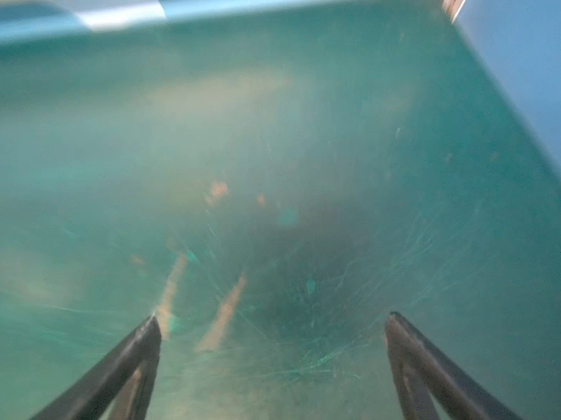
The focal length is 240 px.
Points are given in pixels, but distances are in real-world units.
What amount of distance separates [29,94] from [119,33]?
0.137 meters

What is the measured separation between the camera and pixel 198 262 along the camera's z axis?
0.630 feet

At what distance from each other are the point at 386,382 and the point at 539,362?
9.6 centimetres

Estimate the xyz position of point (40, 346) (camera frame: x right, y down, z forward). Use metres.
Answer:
(-0.177, 0.094, 0.172)

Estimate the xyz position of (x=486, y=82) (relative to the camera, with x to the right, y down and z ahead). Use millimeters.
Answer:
(223, -130, 260)

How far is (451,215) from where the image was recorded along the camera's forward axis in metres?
0.204

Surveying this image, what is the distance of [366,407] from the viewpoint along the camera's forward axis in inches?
6.28

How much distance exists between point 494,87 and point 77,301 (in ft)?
1.437

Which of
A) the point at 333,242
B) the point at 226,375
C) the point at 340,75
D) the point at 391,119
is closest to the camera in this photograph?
the point at 226,375

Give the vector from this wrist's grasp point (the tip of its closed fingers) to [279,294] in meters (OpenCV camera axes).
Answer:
(0.006, 0.015, 0.086)

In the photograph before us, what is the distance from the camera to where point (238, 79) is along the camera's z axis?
0.270 m

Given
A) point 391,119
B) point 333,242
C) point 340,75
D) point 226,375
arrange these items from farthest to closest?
point 340,75 > point 391,119 > point 333,242 > point 226,375

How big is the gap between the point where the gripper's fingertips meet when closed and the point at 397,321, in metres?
0.050

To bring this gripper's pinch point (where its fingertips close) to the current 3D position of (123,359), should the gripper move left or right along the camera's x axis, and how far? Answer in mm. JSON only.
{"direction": "left", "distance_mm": 42}

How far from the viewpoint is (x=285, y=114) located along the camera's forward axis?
24.8 centimetres

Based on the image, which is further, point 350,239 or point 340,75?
point 340,75

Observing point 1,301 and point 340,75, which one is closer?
point 1,301

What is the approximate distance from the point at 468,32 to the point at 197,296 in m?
0.413

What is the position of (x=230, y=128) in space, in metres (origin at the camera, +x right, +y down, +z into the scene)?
(-0.053, -0.082, 0.243)

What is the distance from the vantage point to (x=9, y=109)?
10.30 inches

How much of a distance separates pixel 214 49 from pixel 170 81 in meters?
0.071

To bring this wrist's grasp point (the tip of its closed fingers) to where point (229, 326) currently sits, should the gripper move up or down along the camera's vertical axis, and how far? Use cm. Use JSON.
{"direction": "down", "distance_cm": 3.5}

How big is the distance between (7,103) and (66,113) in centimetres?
8.9

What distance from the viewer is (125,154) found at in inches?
9.17

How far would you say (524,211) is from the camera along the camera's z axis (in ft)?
0.667

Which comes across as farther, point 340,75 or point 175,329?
point 340,75

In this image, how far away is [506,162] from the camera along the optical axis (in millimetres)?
221
